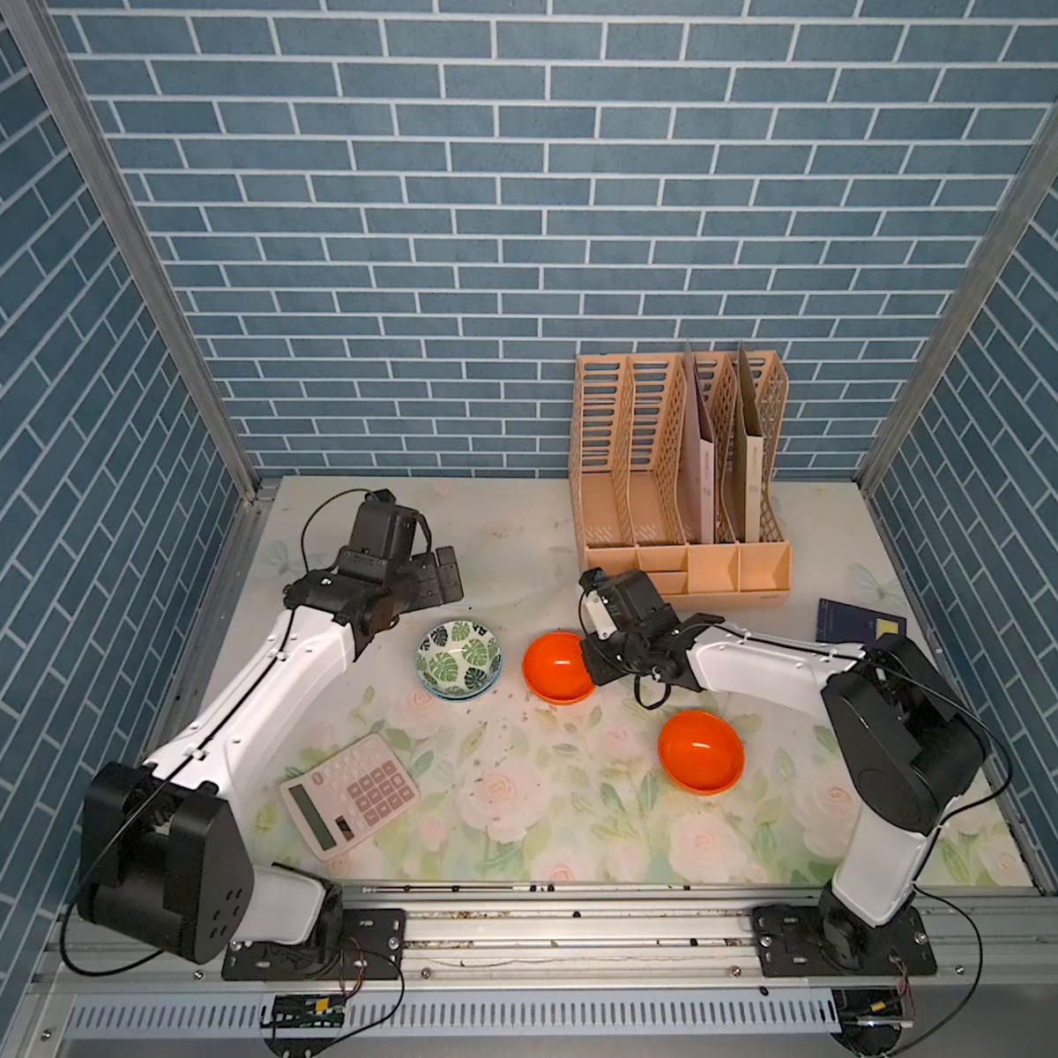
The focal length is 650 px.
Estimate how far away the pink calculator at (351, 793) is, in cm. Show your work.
True size ≈ 11.2 cm
Opposite edges: (331, 755), (371, 831)
Size in the image = √((371 − 331)² + (831 − 755)²) = 86 px
Depth = focal length × true size ÷ size in the image = 650 × 11.2 ÷ 86 = 84.7 cm
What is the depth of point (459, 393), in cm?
111.2
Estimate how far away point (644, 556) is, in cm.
103.2
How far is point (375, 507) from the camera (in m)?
0.641
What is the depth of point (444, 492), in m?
1.229
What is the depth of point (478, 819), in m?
0.852
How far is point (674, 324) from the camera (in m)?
1.021
